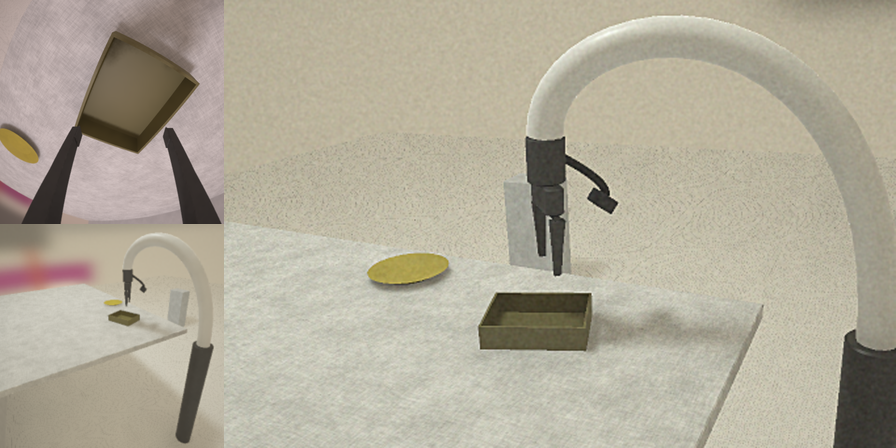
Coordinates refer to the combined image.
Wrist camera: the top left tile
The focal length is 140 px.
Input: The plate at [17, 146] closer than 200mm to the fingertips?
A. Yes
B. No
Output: B
